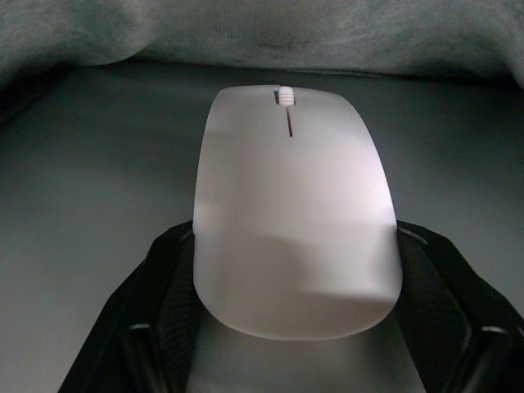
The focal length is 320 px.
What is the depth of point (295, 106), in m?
0.120
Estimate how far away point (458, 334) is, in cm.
6.1
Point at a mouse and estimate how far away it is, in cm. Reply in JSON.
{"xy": [297, 262], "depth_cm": 7.9}
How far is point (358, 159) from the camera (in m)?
0.103
